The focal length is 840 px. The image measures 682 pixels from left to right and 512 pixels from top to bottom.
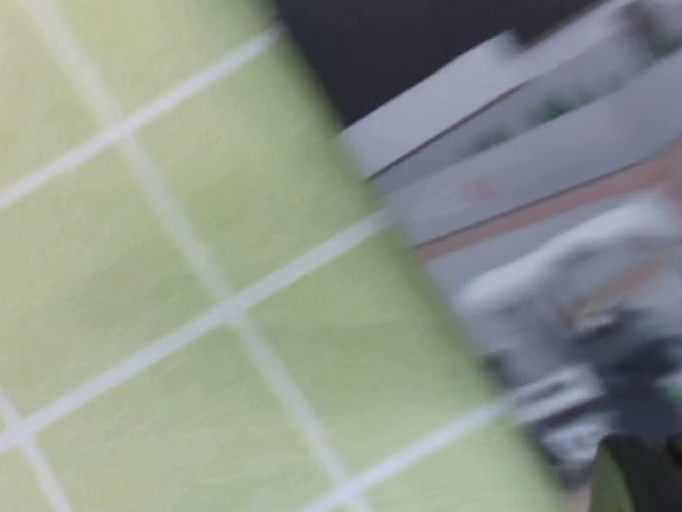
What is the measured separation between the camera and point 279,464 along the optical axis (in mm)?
177

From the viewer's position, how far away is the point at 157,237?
18.0cm

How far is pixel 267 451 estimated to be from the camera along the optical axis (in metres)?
0.178

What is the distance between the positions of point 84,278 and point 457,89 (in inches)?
3.50

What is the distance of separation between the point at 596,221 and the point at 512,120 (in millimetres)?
27

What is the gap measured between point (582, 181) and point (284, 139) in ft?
0.206

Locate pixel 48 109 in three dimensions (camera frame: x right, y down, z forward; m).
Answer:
(-0.063, -0.032, 0.183)

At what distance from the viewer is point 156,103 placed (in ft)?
0.599

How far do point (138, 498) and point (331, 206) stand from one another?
0.075m

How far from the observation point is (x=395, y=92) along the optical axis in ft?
0.587

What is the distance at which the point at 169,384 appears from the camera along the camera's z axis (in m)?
0.179

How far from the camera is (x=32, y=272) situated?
0.182m

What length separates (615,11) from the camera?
17.6cm

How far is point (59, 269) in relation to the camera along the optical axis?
0.181 m

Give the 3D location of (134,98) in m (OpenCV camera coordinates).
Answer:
(-0.045, -0.034, 0.183)

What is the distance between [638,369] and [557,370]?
0.053 ft

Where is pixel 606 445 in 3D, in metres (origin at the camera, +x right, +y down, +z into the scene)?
(0.034, 0.025, 0.109)

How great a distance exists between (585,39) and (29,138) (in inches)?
4.70
